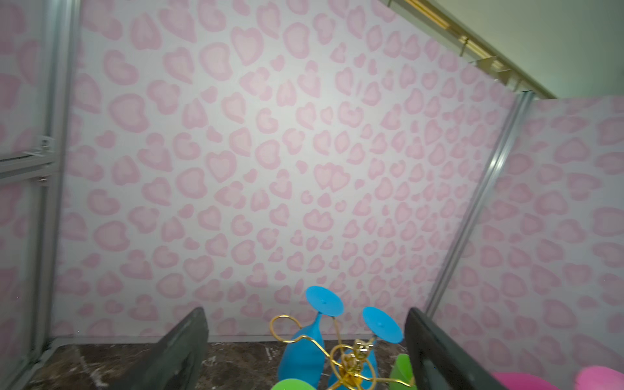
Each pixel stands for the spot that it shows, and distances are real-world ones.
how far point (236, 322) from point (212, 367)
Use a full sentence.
Measured in 3D, the distance from point (236, 322) to point (212, 367) is 125 millimetres.
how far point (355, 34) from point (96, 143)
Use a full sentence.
Measured in 3D, the distance from point (355, 34) to point (96, 143) is 641 millimetres.
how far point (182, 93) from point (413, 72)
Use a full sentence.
Measured in 3D, the distance from point (182, 93) to point (413, 72) is 625 millimetres.
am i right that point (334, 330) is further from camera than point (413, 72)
Yes
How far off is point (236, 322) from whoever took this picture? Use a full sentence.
From the viewpoint of this photo, point (236, 322) is 658 millimetres away.
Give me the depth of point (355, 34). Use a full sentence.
The camera is separated from point (355, 34) by 565 millimetres.
